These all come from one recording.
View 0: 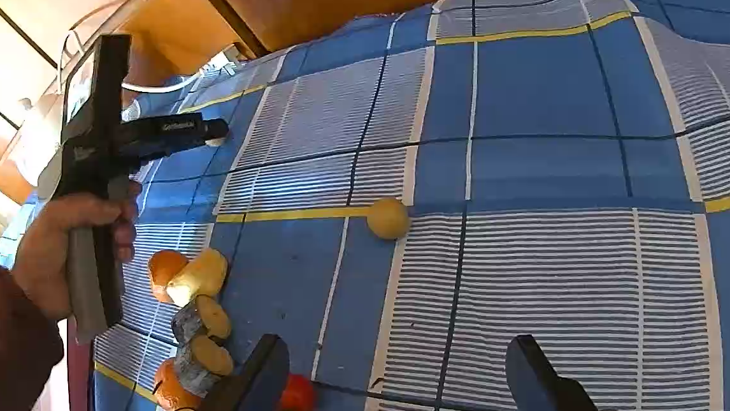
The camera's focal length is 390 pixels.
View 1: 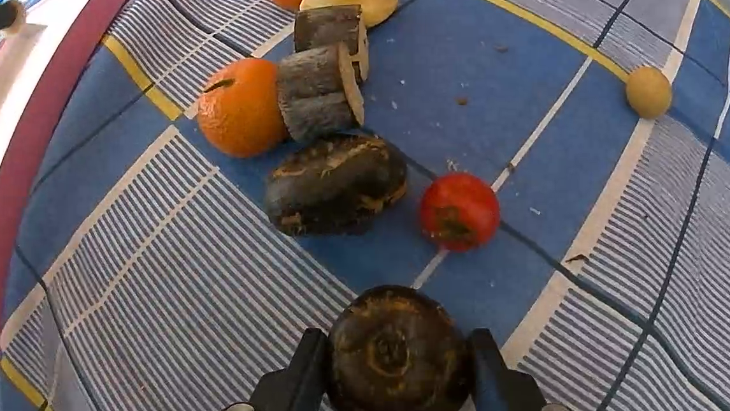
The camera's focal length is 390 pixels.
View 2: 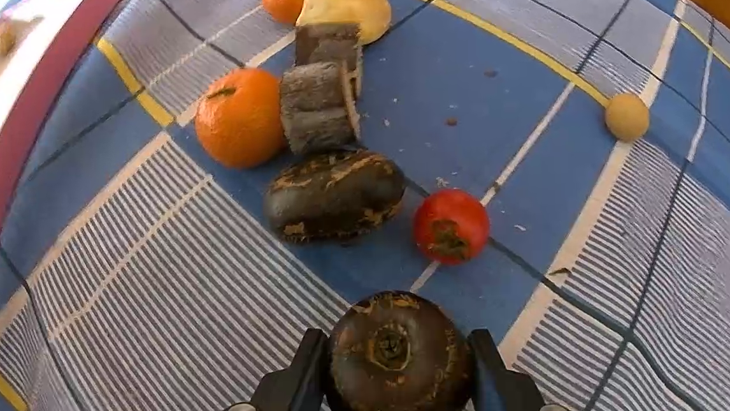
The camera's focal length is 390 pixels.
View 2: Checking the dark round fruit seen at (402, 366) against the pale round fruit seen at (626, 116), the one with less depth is the dark round fruit.
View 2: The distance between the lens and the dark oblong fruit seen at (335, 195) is 4.3 in.
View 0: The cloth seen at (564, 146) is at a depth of 8.3 in.
